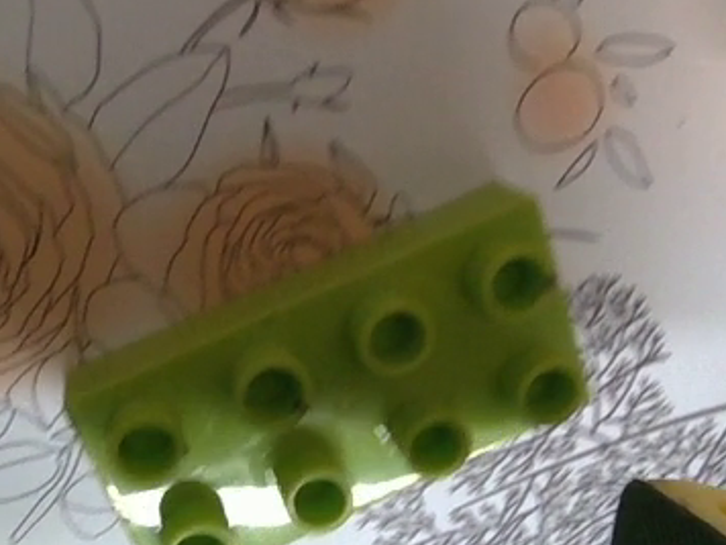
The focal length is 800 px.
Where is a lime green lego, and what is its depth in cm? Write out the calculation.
Position in the image: (237, 431)
Endpoints: (108, 492), (561, 290)
Apparent size = sqrt((561 - 108)^2 + (492 - 290)^2) = 496 px
Physical size ≈ 6.1 cm
Distance from the camera = focal length * physical size / apparent size = 800 * 6.1 / 496 = 9.8 cm
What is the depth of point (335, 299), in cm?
9.6
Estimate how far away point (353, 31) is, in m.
0.10
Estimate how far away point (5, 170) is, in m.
0.10
